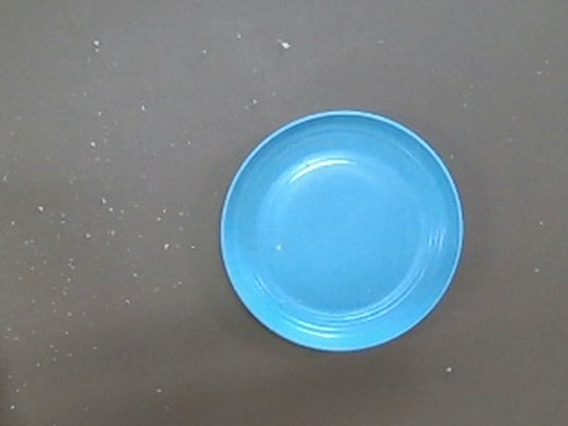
Prompt: At what distance from the camera does pixel (320, 0) appear?
Response: Estimated at 22.9 inches.

Prompt: What depth does the camera see pixel (250, 340) at?
Response: Depth: 23.6 inches.

Prompt: Pixel (538, 207) and pixel (99, 9): distance?
Response: ~15.8 inches

Prompt: What's the 3D distance pixel (464, 229) to pixel (281, 164)?
Response: It comes to 6.6 inches.

Prompt: Next, the distance between pixel (320, 0) and pixel (250, 340).
Response: My estimate is 11.4 inches.

Prompt: Depth reading at pixel (99, 9)?
Response: Approximately 22.5 inches.

Prompt: Pixel (281, 164) — depth?
Response: That's 22.9 inches.

